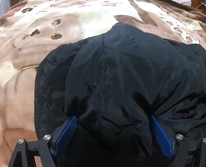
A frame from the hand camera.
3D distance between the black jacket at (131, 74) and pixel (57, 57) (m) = 0.10
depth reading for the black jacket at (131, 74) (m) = 0.10
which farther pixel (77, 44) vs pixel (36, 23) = pixel (36, 23)
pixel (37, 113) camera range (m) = 0.11
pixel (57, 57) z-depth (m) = 0.13
